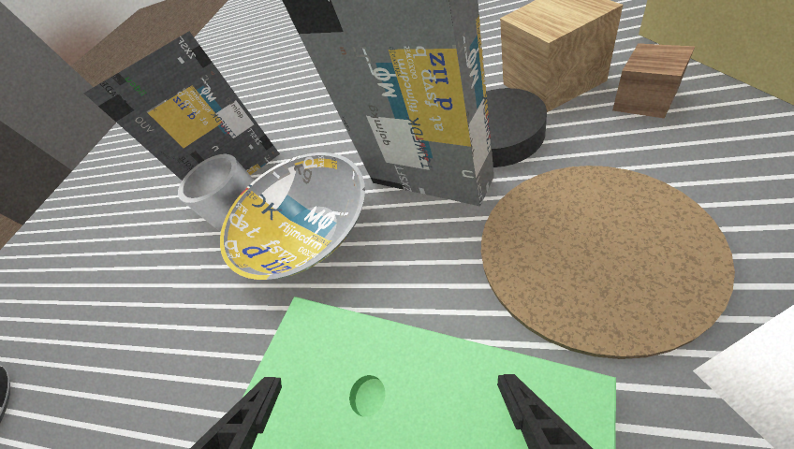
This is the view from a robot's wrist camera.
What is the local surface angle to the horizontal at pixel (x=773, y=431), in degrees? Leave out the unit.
25
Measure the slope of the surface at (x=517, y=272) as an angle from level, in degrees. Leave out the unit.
0
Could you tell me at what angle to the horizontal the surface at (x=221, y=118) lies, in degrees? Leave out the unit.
90
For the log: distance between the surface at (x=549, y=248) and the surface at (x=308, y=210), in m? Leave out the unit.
0.15
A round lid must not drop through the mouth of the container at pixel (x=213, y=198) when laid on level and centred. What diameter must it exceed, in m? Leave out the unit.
0.04
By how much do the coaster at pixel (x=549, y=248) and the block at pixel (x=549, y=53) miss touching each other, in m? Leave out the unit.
0.05
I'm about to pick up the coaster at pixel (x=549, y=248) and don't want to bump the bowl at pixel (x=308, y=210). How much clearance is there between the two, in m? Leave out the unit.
0.07
